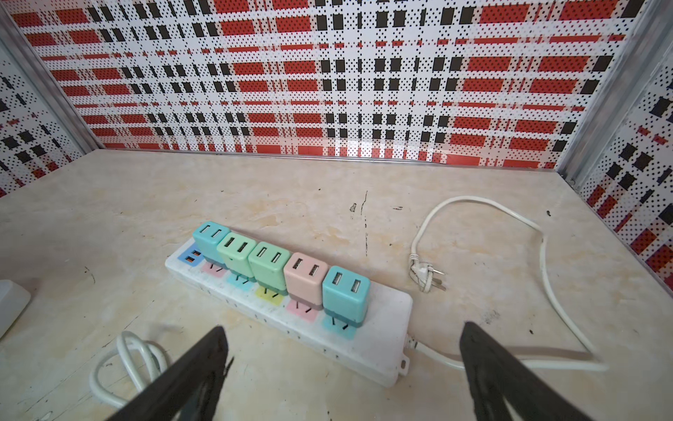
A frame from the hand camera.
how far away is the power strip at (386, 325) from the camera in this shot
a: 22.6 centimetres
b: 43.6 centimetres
a: 22.6 centimetres
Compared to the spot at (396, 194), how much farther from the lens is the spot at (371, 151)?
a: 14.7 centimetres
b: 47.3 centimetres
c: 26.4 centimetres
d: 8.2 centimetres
a: 14.7 centimetres
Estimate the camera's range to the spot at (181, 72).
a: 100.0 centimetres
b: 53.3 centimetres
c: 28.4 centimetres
b: 53.3 centimetres
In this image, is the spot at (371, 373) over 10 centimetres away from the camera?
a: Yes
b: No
a: Yes
